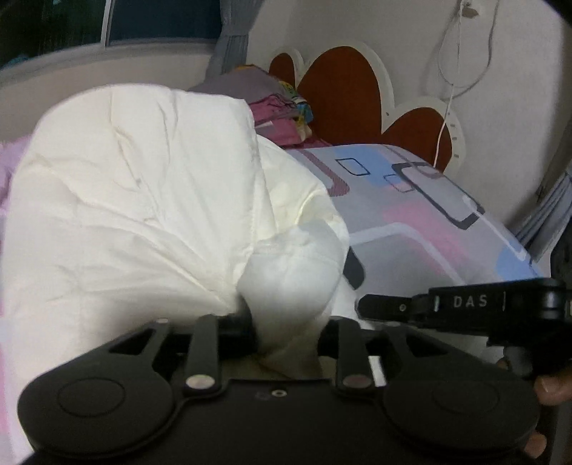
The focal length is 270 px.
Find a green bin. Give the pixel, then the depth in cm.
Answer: not in frame
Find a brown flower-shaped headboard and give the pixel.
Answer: column 343, row 93
